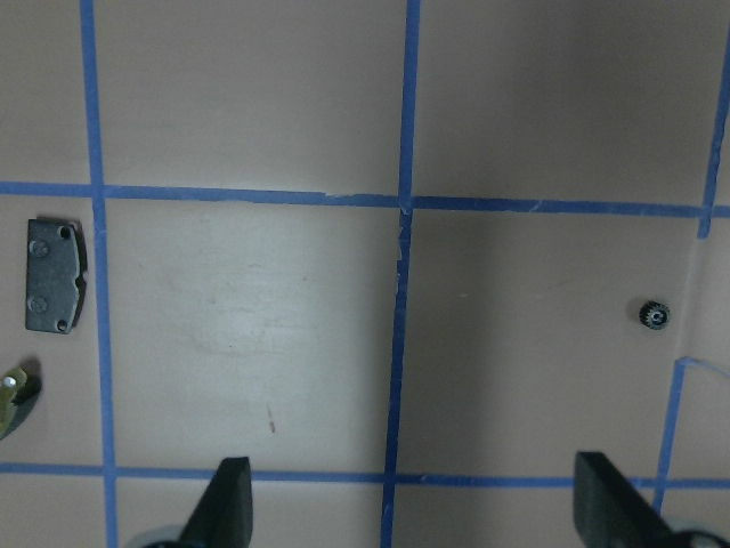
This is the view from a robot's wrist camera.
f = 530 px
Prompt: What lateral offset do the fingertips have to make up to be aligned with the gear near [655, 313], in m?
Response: 0.221 m right.

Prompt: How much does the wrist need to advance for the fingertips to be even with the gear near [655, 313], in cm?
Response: Close to 27.7 cm.

